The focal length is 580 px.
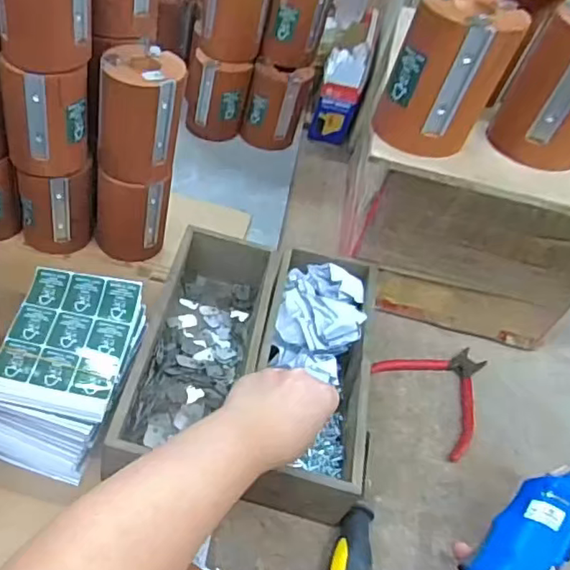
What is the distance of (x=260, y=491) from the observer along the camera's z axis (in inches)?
17.57

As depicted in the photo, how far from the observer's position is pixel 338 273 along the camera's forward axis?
2.059ft

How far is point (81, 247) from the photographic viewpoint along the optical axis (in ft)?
2.061

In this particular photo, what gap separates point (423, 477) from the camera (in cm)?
55.0

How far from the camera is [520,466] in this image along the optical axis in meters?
0.588

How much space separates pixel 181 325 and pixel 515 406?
352 mm

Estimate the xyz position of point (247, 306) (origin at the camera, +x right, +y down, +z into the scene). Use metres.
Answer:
(-0.044, 0.026, 0.624)

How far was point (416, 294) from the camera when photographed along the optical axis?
0.677 meters

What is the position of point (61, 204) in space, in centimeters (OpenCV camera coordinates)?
(-23.4, -8.3, 58.3)

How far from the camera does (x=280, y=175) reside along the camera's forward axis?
83.9 centimetres

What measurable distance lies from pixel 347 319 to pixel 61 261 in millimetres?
312

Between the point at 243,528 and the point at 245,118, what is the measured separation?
574mm

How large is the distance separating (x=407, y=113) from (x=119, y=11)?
0.882 feet

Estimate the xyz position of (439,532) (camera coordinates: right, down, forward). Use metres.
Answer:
(0.129, 0.216, 0.513)

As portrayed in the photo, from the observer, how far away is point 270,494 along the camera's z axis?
445mm

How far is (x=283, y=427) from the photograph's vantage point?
14.61 inches

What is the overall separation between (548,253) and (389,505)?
27.6 centimetres

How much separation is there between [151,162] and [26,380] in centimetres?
25.4
